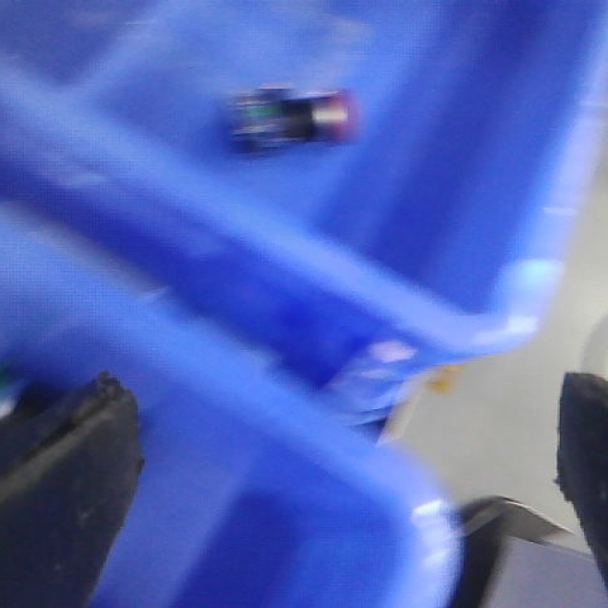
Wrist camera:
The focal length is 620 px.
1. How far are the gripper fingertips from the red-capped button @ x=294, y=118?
Something like 31.3 centimetres.
